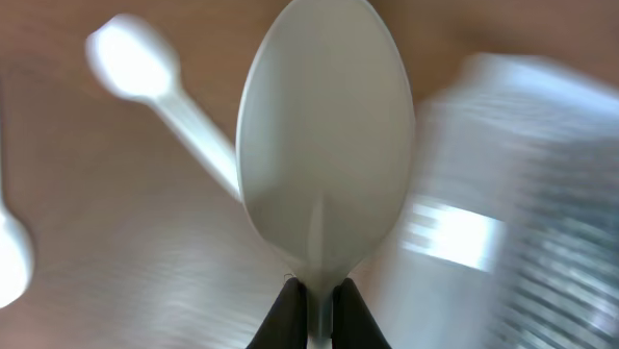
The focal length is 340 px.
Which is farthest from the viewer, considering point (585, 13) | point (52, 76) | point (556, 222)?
point (585, 13)

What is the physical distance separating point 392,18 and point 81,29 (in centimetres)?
23.2

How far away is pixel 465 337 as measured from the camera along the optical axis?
0.939ft

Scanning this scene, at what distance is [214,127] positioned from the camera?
10.00 inches

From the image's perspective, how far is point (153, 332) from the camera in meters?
0.255

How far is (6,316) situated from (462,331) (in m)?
0.352

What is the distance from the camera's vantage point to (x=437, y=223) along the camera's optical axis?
28.0 cm

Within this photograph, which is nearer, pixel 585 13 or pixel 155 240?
pixel 155 240

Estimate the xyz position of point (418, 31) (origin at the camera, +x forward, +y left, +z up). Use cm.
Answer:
(27.3, -8.9, 11.6)

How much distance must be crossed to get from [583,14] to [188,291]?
1.333 feet

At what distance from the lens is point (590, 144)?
0.261 meters

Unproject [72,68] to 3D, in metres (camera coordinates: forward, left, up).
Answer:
(0.241, 0.169, 0.075)

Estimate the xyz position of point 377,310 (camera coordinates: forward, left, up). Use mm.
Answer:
(276, -56, -113)

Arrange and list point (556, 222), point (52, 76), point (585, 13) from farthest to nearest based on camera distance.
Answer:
point (585, 13)
point (556, 222)
point (52, 76)

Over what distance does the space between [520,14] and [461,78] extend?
79 mm

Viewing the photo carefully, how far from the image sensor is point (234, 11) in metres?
0.254

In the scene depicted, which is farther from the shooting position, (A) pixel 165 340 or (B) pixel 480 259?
(B) pixel 480 259

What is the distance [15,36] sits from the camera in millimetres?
236

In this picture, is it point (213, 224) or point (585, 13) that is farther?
point (585, 13)

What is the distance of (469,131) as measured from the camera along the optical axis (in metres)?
0.281

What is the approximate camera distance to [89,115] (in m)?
0.244

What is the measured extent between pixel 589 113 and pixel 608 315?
16.7 cm

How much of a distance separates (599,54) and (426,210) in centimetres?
21.4
